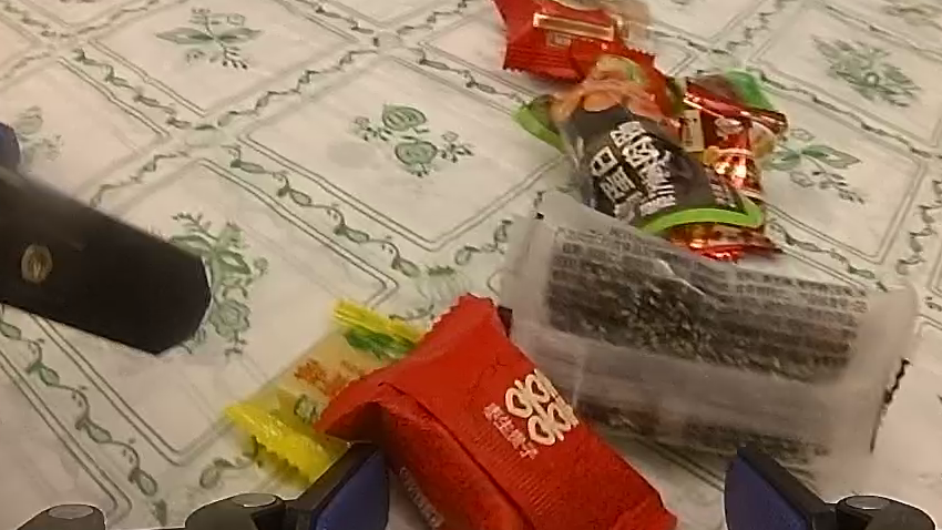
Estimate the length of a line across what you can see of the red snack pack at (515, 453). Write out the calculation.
Physical size ≈ 3.5 cm
Endpoints: (431, 527), (569, 407)
Size in the image = √((569 − 431)² + (527 − 407)²) = 183 px
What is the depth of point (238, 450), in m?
0.166
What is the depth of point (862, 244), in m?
0.246
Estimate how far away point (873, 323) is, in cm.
16.2
